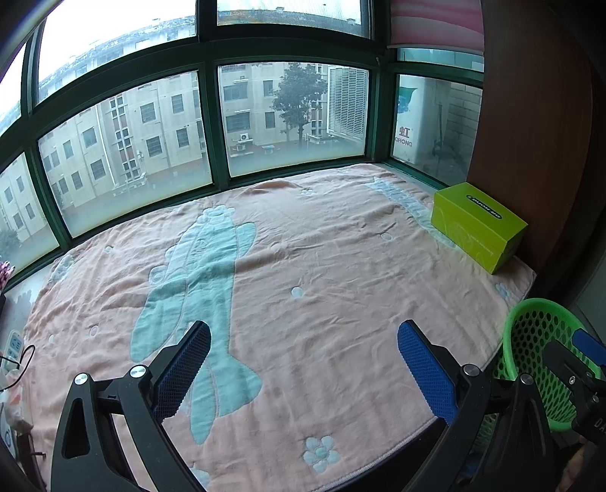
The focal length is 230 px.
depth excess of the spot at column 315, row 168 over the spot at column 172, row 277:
40.5cm
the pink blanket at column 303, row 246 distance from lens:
45.5cm
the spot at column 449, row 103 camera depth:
65.3cm
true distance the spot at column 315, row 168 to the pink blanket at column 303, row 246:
45.9cm
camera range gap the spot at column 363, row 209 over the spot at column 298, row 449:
37.3cm
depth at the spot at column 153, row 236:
50.3cm
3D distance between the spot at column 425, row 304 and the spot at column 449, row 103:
86.9cm
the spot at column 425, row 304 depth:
33.0cm
